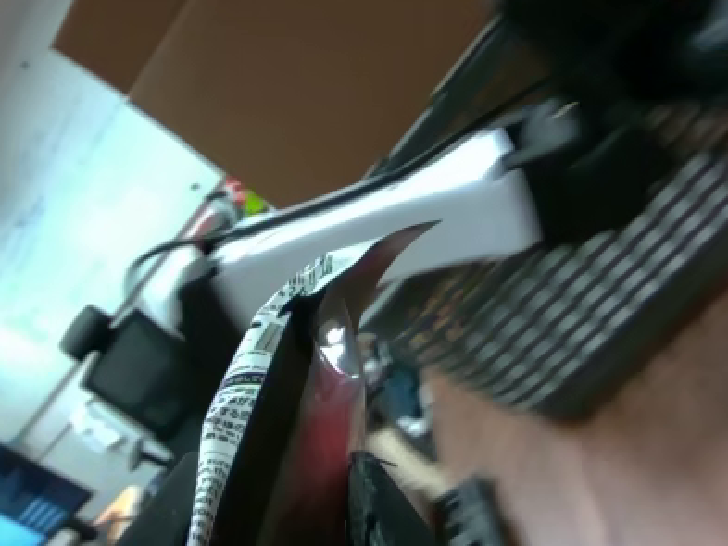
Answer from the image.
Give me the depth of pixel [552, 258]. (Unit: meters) ~0.594 m.
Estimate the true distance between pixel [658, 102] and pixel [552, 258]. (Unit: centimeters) ~29.5 cm.
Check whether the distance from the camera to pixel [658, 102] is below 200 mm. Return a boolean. False
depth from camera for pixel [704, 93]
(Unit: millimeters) ~283 mm.
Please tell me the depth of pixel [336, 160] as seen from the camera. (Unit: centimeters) ~96.9 cm.
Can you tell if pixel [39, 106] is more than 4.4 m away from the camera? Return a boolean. False
